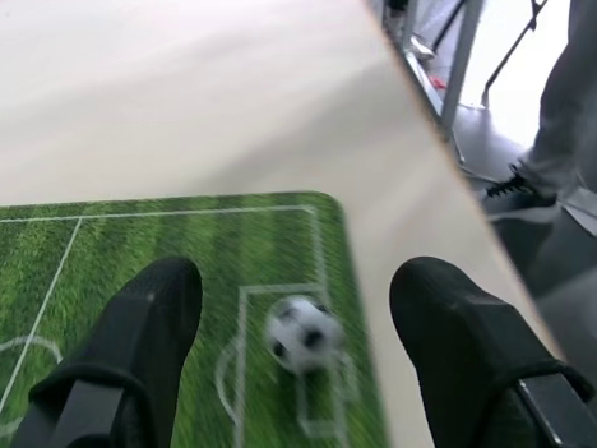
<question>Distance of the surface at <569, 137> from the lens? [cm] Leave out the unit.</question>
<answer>107.0</answer>
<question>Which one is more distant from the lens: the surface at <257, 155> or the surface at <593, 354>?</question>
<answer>surface at <593, 354></answer>
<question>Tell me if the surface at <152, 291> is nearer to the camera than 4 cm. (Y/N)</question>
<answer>N</answer>
